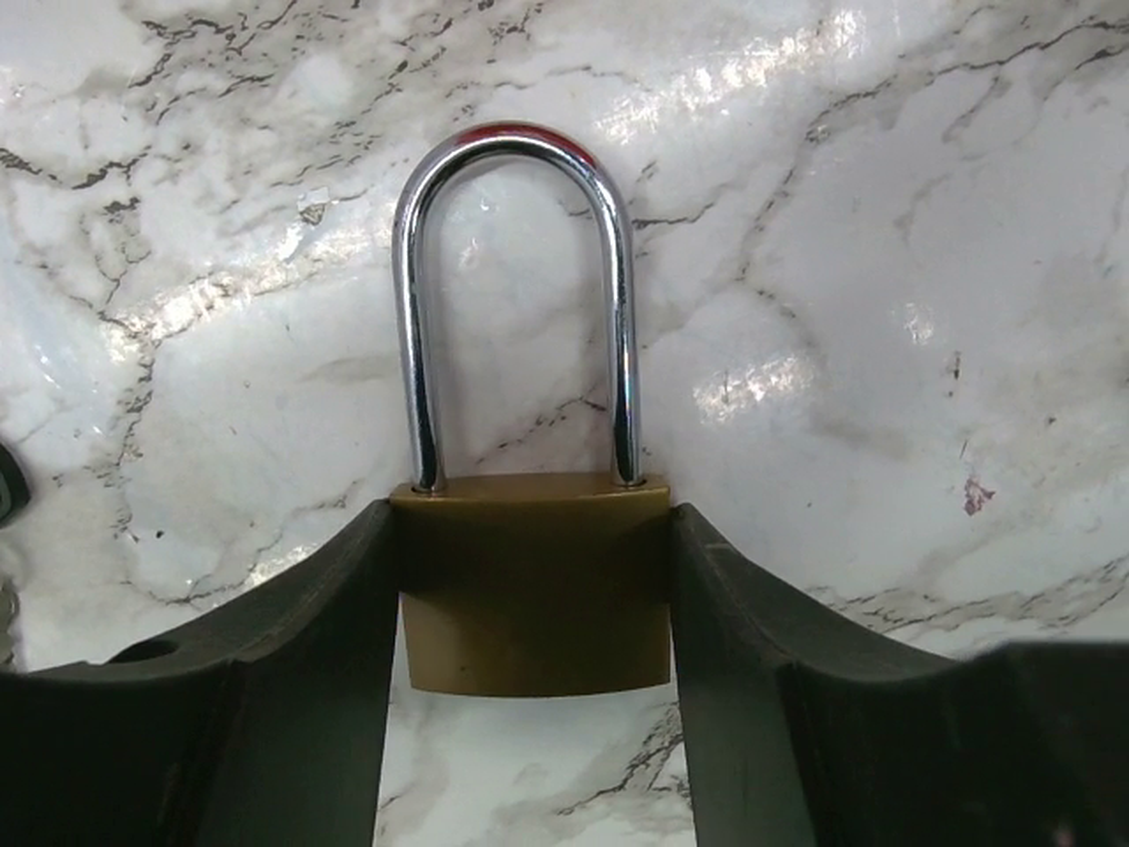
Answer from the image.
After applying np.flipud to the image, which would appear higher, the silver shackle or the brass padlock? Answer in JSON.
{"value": "the brass padlock"}
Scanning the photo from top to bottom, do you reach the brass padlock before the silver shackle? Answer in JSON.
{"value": "no"}
